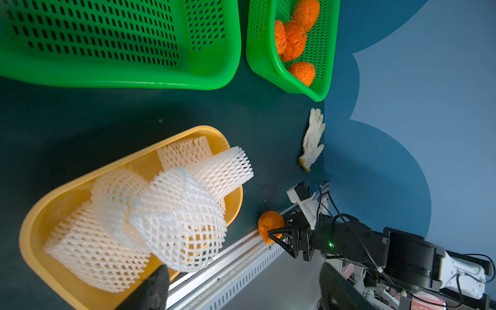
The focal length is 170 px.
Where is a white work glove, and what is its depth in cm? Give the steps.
Location: (312, 150)
Opposite edges: (306, 171), (321, 112)
Span in pixels = √((321 - 306)² + (171 - 112)²) = 61 px
Real span ≈ 20.8 cm
Depth = focal length · real span / span in pixels = 170 · 20.8 / 61 = 58.0 cm
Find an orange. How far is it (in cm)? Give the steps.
Location: (302, 69)
Opposite edges: (294, 63), (314, 78)
Span in pixels = √((314 - 294)² + (78 - 63)²) = 25 px
Real span ≈ 6.2 cm
Depth = focal length · real span / span in pixels = 170 · 6.2 / 25 = 42.2 cm
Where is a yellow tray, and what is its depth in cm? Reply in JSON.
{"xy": [49, 269], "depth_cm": 16.0}
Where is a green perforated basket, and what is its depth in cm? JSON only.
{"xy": [80, 43], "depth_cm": 19.6}
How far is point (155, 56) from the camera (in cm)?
24.9
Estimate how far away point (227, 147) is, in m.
0.28
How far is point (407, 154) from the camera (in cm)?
57.3
